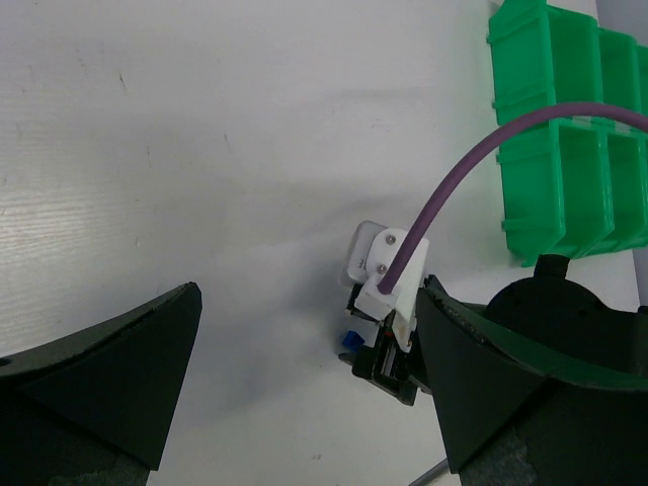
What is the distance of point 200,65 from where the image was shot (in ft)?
1.067

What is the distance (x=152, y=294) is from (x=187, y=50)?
19.8cm

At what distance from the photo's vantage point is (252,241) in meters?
0.343

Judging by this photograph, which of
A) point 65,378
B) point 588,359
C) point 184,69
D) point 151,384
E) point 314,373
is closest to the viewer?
point 65,378

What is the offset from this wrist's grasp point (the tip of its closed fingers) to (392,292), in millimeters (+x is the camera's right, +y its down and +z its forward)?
(44, 8, 69)

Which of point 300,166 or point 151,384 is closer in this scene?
point 151,384

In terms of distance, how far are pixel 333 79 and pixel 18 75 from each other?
0.257 metres

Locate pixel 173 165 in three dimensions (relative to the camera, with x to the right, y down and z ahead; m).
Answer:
(-0.117, -0.063, 0.311)

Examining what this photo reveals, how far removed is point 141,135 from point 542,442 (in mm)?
315

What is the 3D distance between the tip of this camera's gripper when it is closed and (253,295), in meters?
0.201

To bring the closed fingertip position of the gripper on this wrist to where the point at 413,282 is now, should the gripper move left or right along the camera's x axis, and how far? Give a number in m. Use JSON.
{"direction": "right", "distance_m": 0.057}

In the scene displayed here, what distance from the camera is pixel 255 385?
33.9 cm

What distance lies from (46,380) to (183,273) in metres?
0.251

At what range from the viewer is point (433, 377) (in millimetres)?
128

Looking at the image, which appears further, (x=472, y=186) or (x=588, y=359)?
(x=472, y=186)

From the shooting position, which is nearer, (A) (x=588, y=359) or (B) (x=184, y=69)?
(A) (x=588, y=359)

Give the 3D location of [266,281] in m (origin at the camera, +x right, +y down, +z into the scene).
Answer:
(-0.049, 0.032, 0.349)

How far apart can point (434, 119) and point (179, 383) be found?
1.402 ft

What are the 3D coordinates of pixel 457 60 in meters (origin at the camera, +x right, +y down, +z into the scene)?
(0.168, -0.232, 0.492)

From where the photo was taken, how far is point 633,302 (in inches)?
28.42

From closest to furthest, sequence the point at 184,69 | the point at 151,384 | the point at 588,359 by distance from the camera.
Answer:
the point at 151,384 → the point at 588,359 → the point at 184,69

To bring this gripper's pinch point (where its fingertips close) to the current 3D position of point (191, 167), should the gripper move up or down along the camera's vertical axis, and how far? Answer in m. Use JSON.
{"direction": "up", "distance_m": 0.081}

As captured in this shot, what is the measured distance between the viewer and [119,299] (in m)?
0.288

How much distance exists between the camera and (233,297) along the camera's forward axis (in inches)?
13.09

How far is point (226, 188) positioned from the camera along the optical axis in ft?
1.091

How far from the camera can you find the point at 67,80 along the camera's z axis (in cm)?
27.6

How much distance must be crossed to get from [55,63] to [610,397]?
34.7cm
